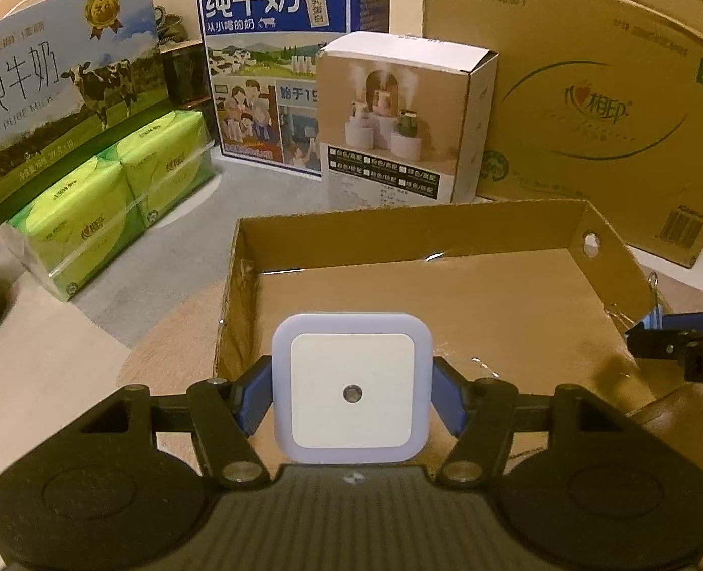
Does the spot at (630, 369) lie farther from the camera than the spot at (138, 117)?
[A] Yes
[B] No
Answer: [B] No
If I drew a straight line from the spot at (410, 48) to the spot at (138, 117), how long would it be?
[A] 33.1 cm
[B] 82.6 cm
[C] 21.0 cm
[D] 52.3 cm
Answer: [A] 33.1 cm
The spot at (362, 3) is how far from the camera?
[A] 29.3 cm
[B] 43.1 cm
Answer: [A] 29.3 cm
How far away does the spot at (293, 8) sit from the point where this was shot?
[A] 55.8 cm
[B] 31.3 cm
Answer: [B] 31.3 cm
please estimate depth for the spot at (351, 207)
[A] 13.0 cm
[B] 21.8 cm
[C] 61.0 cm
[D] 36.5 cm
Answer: [D] 36.5 cm
